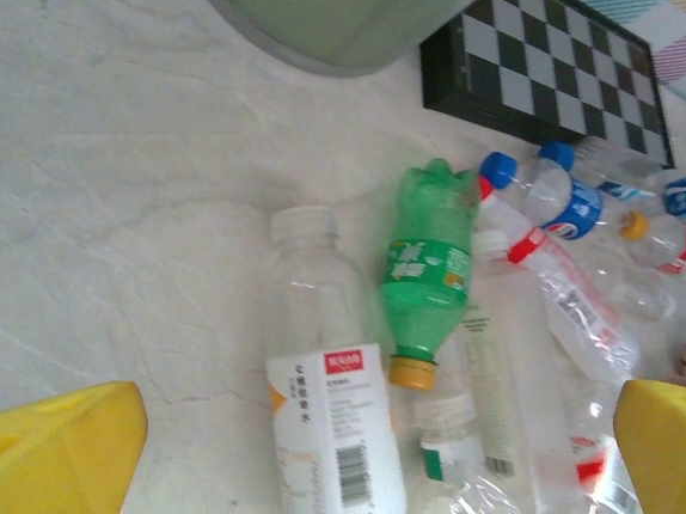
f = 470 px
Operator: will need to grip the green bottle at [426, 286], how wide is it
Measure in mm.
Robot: 54 mm.
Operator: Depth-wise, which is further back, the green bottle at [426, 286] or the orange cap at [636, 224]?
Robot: The orange cap.
